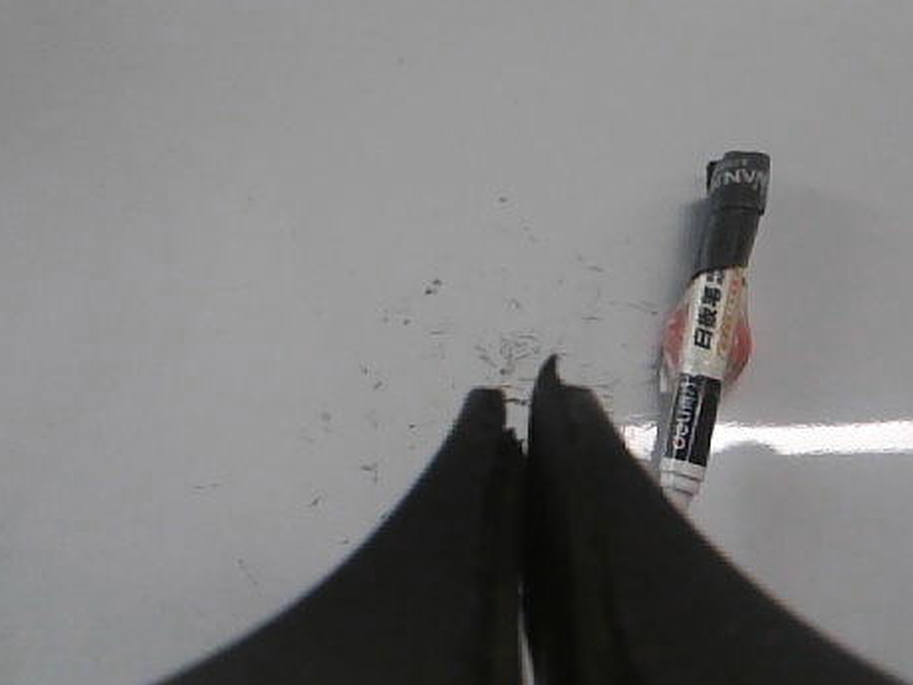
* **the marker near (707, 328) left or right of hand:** Right
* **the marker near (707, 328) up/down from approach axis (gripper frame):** Down: 2.6 inches
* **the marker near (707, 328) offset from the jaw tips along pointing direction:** 7.5 inches
